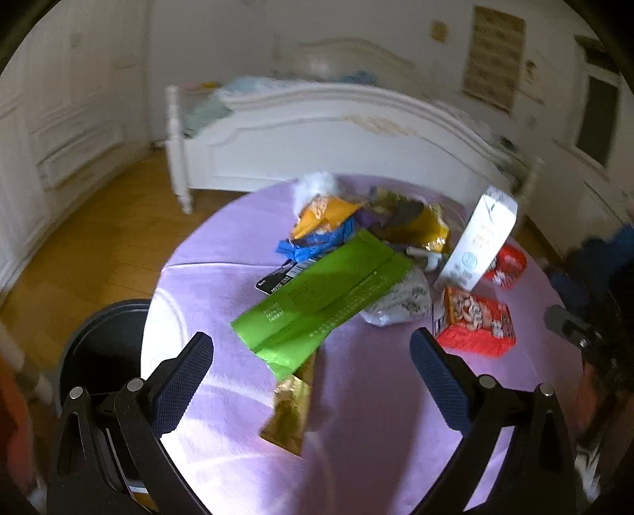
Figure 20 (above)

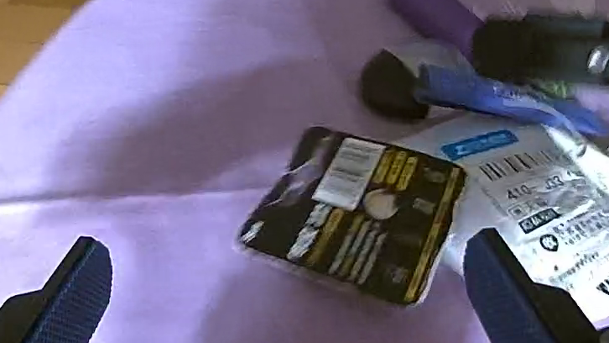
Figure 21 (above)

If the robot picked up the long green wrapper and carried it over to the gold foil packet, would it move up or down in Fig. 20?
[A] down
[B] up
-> A
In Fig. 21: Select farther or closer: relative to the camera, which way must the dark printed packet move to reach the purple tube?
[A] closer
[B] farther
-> B
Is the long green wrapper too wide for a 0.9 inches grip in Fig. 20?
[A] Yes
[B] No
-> A
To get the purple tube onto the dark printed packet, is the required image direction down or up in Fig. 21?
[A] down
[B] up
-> A
